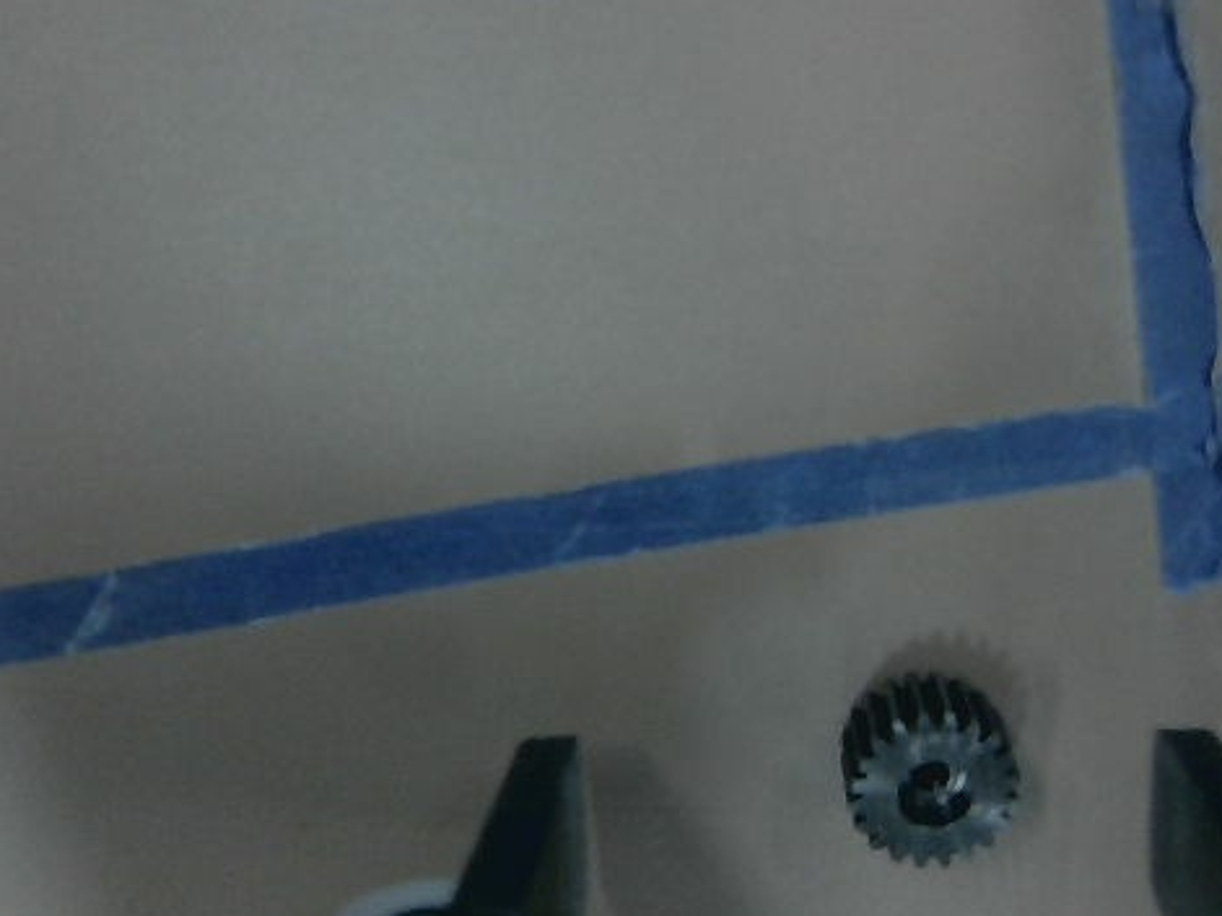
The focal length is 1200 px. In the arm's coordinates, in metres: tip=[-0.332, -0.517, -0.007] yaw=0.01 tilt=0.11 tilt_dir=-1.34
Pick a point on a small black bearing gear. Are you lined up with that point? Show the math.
Small black bearing gear: at (932, 774)
Spot straight below the gripper: (862, 780)
Gap right in the image: about 0.009 m
Gap up in the image: about 0.003 m
Image right, in the arm's axes = (cos(yaw), sin(yaw)) = (cos(0.01), sin(0.01)) = (1.000, 0.010)
Image up, in the arm's axes = (-sin(yaw), cos(yaw)) = (-0.010, 1.000)
Move = gap right * image right + gap up * image up = 0.009 * (1.000, 0.010) + 0.003 * (-0.010, 1.000) = (0.009, 0.003) m
Goal = tip + move = (-0.332, -0.517) + (0.009, 0.003) = (-0.323, -0.514) m
Distance to move = sqrt(0.009^2 + 0.003^2) = 0.009 m
Lined up (within 0.02 m)? 0.009 < 0.02, so yes
